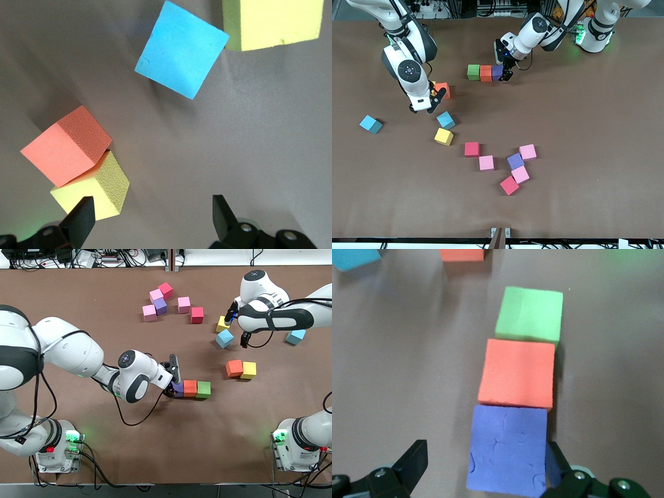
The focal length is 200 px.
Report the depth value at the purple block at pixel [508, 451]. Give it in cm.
14.8 centimeters.
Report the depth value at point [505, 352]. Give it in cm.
18.0 centimeters.
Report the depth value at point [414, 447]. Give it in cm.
13.6 centimeters.
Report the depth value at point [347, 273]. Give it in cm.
29.2 centimeters.
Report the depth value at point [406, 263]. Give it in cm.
29.8 centimeters.
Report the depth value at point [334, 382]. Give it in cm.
23.3 centimeters.
